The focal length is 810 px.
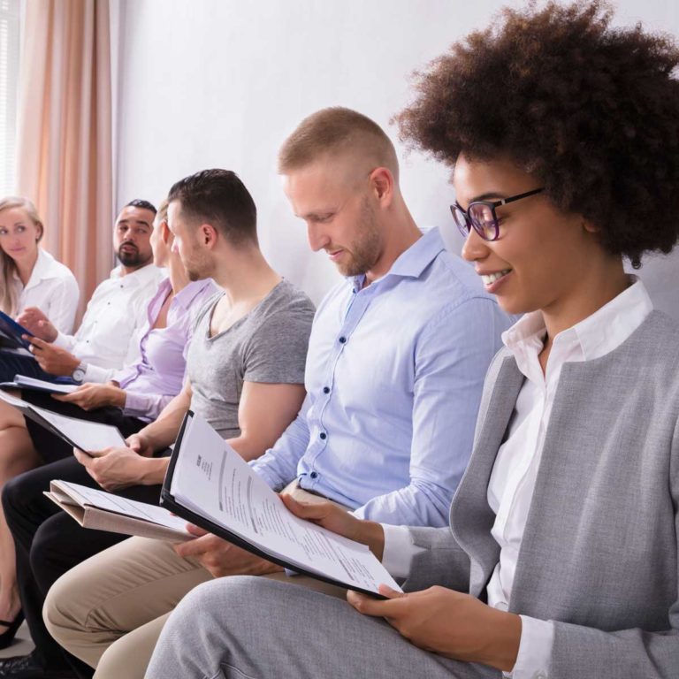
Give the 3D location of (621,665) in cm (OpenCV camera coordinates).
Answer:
(31, 36, 88)

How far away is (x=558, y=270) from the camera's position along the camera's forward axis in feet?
3.43

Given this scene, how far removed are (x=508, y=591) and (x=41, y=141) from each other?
3.72 m

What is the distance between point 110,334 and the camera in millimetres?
3203

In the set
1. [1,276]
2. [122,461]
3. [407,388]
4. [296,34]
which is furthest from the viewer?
[1,276]

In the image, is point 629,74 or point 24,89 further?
point 24,89

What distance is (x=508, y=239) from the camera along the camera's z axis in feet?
3.46

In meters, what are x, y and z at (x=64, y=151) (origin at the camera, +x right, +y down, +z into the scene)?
(-1.40, -0.96, 4.10)

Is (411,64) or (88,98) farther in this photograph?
(88,98)

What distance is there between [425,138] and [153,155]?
2703mm

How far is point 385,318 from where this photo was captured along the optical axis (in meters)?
1.62

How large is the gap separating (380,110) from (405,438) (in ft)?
3.42

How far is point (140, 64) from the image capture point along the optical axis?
3.79 metres

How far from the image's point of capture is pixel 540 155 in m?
1.01

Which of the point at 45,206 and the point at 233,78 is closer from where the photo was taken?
the point at 233,78

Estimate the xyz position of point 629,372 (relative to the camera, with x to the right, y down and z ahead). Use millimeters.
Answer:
(343, 39, 952)

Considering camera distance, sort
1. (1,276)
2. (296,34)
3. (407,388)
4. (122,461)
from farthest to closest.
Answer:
(1,276) → (296,34) → (122,461) → (407,388)

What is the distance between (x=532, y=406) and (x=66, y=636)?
110cm

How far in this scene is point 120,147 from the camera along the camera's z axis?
159 inches

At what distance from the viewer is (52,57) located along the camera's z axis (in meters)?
4.04

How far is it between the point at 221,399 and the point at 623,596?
4.39 ft

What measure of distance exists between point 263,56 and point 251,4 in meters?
0.22

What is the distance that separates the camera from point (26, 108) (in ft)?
13.1
